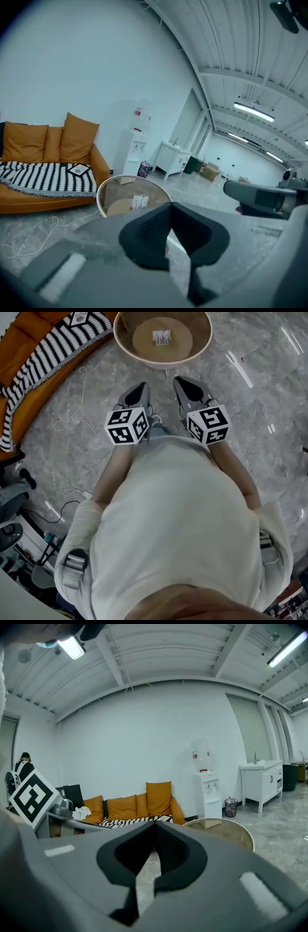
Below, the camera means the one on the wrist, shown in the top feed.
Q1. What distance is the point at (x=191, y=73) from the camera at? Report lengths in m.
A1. 1.63

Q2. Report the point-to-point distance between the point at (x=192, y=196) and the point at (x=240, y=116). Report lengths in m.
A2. 3.05

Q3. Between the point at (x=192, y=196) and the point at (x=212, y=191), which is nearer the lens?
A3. point at (x=192, y=196)

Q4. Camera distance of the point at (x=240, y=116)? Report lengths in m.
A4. 2.13

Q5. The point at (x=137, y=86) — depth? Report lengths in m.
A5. 1.14

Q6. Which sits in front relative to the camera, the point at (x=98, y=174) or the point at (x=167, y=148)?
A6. point at (x=98, y=174)

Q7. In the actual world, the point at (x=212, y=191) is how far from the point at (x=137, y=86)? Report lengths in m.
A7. 3.01

